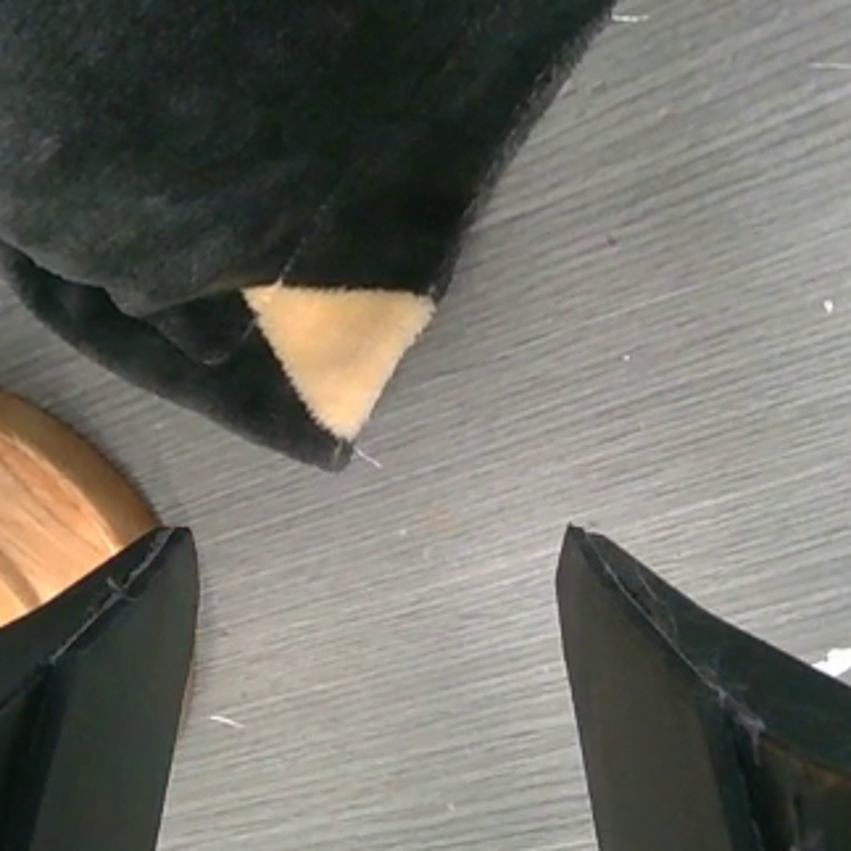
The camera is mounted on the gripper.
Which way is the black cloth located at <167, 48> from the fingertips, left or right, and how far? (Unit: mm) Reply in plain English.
The left/right gap between the gripper fingers and the black cloth located at <167, 48> measures 36 mm left.

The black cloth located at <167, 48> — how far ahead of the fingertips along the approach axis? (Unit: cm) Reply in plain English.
For the fingertips to be even with the black cloth located at <167, 48>, the arm must advance 8.2 cm.

